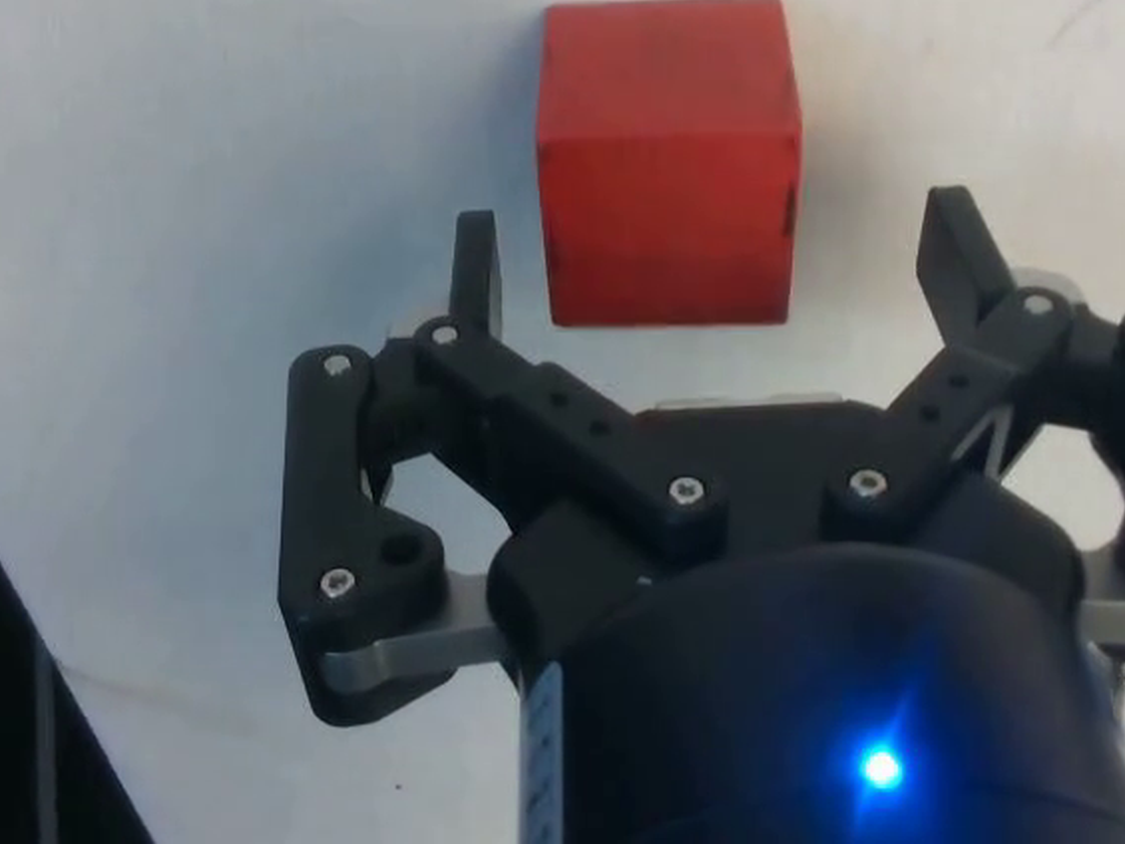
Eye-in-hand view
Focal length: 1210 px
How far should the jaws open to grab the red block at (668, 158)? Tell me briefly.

I'd estimate 5.0 cm.

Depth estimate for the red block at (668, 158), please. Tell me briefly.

22.8 cm, roughly.

